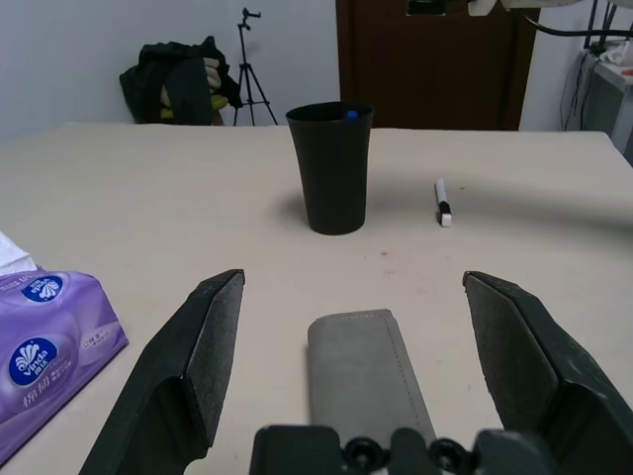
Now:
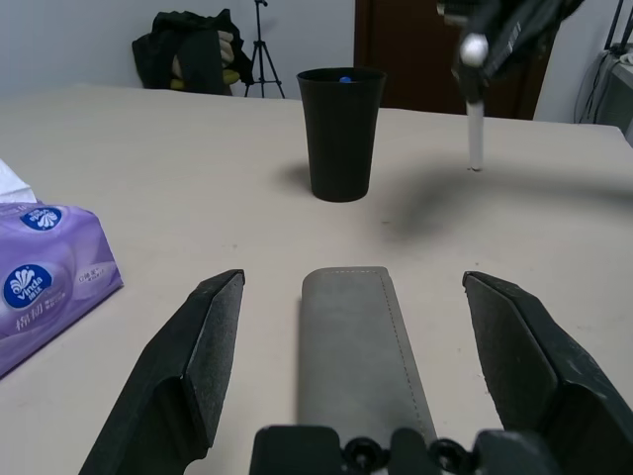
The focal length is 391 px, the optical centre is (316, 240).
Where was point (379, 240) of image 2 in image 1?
[380, 274]
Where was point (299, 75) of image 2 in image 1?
[288, 115]
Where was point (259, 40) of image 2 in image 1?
[245, 62]
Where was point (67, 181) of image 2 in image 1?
[65, 231]
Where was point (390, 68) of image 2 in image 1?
[375, 81]
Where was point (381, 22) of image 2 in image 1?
[363, 37]
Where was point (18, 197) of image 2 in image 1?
[18, 267]
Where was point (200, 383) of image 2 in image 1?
on the gripper
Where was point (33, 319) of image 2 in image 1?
[40, 393]
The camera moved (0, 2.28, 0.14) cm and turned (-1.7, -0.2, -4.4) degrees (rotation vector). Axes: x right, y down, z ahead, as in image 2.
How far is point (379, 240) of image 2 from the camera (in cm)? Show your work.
Same point in image 1: (380, 274)
Lens distortion: small
Corrected for the turn = (380, 274) rotated by (1.7, 0.2, 4.4) degrees = (379, 267)
Disparity in y = 267 - 240 = 27 px
Pixels from centre = 267 - 240 = 27 px
Depth = (focal length * move down - pixels from centre * move ahead) / disparity = (391 * 2.28 - 27 * 0.14) / 27 = (891.48 - 3.78) / 27 = 887.7 / 27 = 32.9 cm
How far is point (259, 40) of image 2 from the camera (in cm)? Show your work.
Same point in image 1: (245, 62)
Lens distortion: small
Corrected for the turn = (245, 62) rotated by (1.7, 0.2, 4.4) degrees = (260, 43)
Disparity in y = 43 - 40 = 3 px, too small to triangulate
Depth by eye: about 231.1 cm
